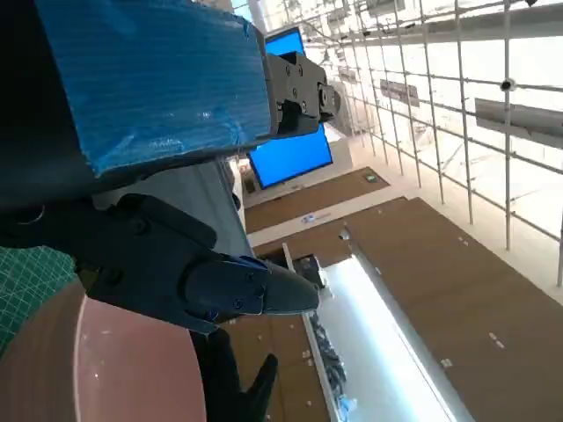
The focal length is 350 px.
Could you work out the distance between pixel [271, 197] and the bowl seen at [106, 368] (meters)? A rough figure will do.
5.0
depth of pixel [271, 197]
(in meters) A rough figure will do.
5.3
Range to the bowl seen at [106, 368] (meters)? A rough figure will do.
0.3
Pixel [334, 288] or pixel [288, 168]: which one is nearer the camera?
pixel [288, 168]
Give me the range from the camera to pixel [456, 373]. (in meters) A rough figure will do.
2.2
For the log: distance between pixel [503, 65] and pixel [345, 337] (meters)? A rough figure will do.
2.7
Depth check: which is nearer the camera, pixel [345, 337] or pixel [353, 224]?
pixel [345, 337]
